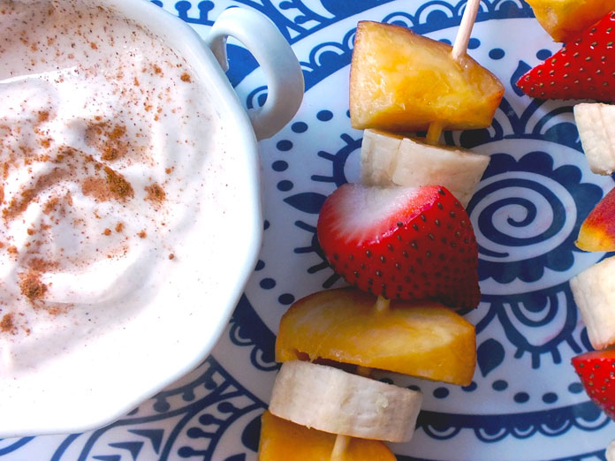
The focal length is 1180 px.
- the red strawberry located at column 401, row 242 distance from viewpoint (millimeters): 237
- true distance the banana slice located at column 344, row 402 to the bowl handle located at column 268, row 62 (millimeters): 73
- the banana slice located at column 344, row 402 distance to camera (millimeters): 243
